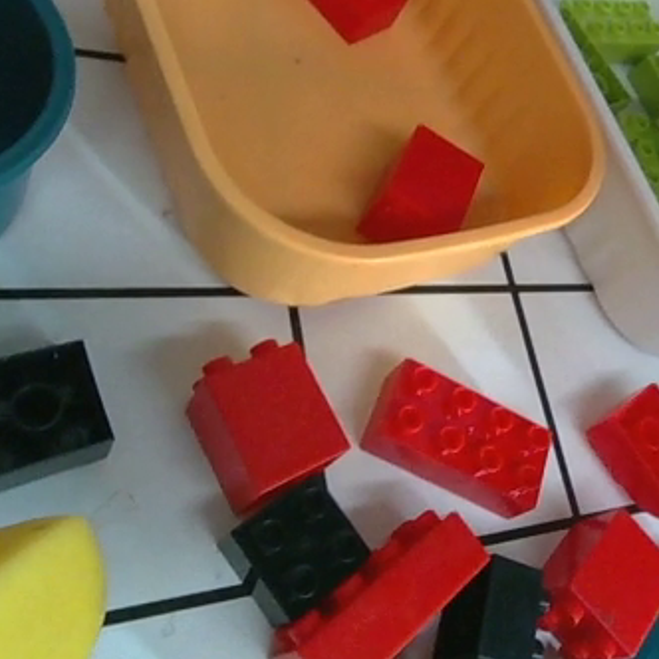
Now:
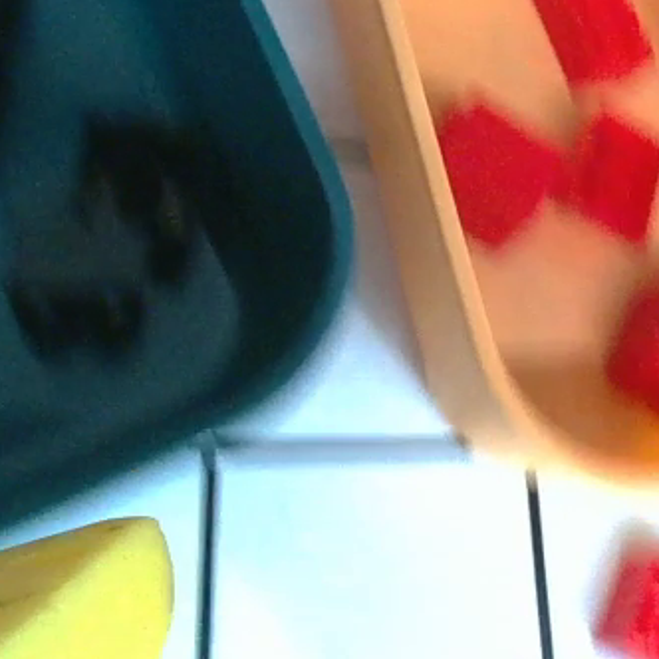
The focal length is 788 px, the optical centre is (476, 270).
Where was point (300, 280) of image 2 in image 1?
[37, 114]
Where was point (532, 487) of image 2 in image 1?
[295, 322]
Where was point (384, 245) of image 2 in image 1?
[143, 131]
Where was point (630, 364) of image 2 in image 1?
[373, 212]
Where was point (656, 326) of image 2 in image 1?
[390, 176]
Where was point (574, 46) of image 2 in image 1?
out of view
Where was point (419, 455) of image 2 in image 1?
[184, 297]
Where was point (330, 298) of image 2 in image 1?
[51, 102]
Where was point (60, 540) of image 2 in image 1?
on the gripper
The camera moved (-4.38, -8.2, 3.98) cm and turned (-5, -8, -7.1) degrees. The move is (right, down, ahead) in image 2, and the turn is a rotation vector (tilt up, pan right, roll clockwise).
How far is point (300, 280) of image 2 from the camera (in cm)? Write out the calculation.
Match in image 1: (37, 114)
Lens distortion: small
With the camera's turn undone = (37, 114) rotated by (5, 8, 7.1) degrees = (188, 9)
Parallax in y = 9 - 280 = -271 px
Pixels from centre = 9 - 270 = -261 px
Depth = (focal length * move down - pixels from centre * move ahead) / parallax = (788 * (-8.2) - (-261) * 3.98) / (-271) = (-6461.6 - (-1038.78)) / (-271) = -5422.82 / (-271) = 20.0 cm
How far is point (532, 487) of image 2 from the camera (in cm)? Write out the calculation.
Match in image 1: (295, 322)
Lens distortion: small
With the camera's turn undone = (295, 322) rotated by (5, 8, 7.1) degrees = (407, 237)
Parallax in y = 237 - 487 = -250 px
Pixels from centre = 237 - 270 = -33 px
Depth = (focal length * move down - pixels from centre * move ahead) / parallax = (788 * (-8.2) - (-33) * 3.98) / (-250) = (-6461.6 - (-131.34)) / (-250) = -6330.26 / (-250) = 25.3 cm
